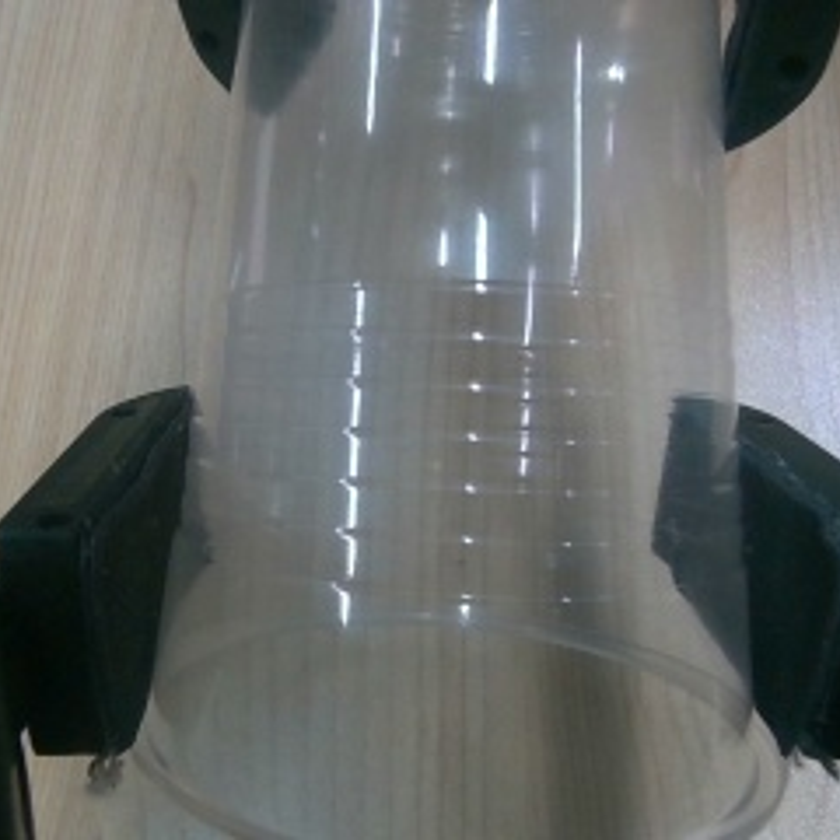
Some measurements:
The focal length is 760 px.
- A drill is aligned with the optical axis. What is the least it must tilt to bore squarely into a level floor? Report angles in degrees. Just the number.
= 22
